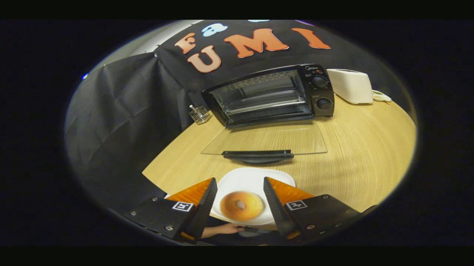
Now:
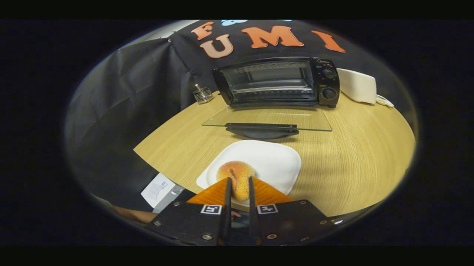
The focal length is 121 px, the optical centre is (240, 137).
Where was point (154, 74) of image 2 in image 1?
[149, 96]
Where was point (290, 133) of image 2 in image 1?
[286, 158]
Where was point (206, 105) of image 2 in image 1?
[205, 126]
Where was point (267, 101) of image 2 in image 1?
[261, 119]
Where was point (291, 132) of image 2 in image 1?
[286, 157]
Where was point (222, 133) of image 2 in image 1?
[221, 159]
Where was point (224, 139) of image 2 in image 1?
[224, 164]
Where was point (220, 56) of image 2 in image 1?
[210, 70]
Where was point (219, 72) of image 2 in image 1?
[209, 94]
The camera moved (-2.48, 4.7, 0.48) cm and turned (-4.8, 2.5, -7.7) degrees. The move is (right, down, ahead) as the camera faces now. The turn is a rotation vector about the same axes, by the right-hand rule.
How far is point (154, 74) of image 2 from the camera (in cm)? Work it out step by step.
Same point in image 1: (149, 96)
Lens distortion: too large to triangulate
Depth by eye: about 72.4 cm
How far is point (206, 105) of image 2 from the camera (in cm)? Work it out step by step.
Same point in image 1: (205, 126)
Lens distortion: too large to triangulate
Depth by eye: about 65.8 cm
